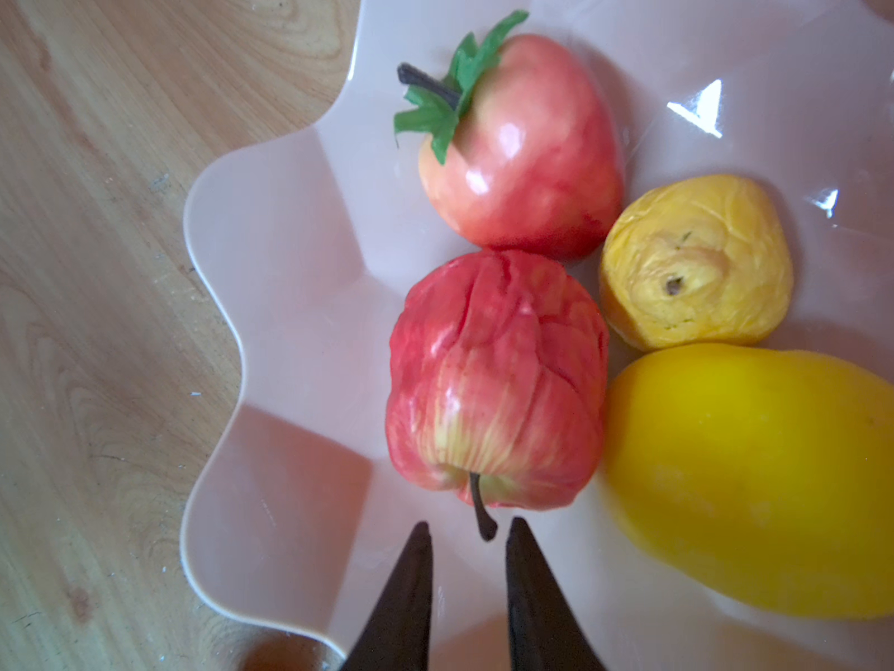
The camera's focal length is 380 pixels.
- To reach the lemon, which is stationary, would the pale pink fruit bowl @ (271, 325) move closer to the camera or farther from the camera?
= closer
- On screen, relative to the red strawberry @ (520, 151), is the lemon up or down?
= down
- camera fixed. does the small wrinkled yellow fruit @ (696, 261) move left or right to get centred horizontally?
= left
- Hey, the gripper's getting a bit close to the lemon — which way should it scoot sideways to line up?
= right
